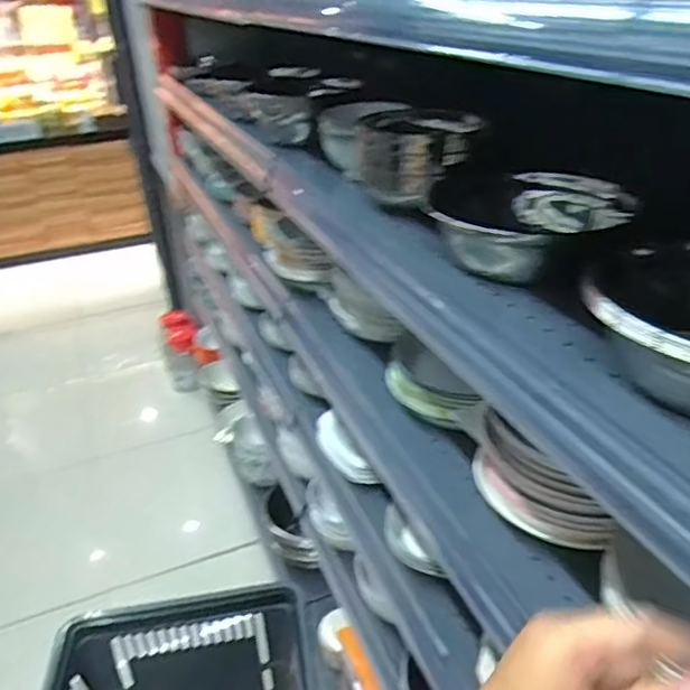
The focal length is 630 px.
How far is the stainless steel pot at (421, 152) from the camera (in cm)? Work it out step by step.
Edges: (357, 125), (486, 125)
Real size ≈ 15.8 cm
Size in pixels = 486 - 357 = 129 px
Distance = focal length * real size / size in pixels = 630 * 15.8 / 129 = 77.2 cm
